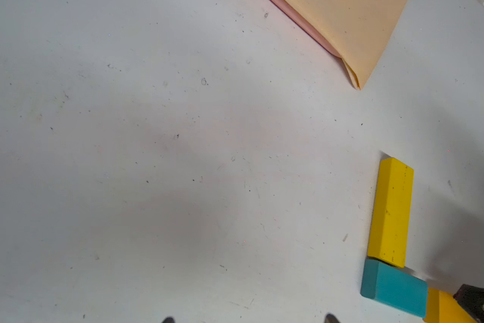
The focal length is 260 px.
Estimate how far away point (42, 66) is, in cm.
15.8
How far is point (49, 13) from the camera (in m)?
0.165
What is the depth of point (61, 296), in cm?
14.2
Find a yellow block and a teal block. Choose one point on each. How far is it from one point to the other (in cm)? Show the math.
Yellow block: at (391, 209), depth ~ 22.9 cm
Teal block: at (391, 287), depth ~ 21.1 cm
Offset in the image plane ~ 5.9 cm
Depth offset = 22.9 - 21.1 = 1.8 cm
Total distance = sqrt(offset in the image plane**2 + depth offset**2) = sqrt(5.9**2 + 1.8**2) = 6.2 cm
